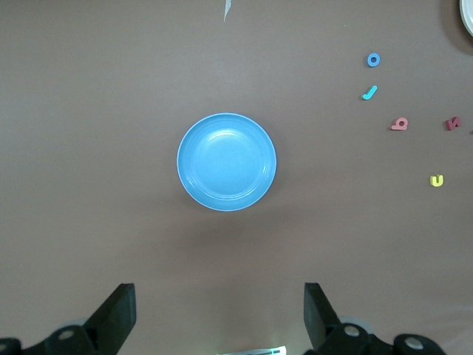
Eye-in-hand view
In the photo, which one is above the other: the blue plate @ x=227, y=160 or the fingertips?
the blue plate @ x=227, y=160

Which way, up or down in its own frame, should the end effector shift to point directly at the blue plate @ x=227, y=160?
up

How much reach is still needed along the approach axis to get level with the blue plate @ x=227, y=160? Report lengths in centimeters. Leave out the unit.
43.1

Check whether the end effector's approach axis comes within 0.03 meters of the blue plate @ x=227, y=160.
no

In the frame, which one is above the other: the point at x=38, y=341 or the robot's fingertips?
the robot's fingertips

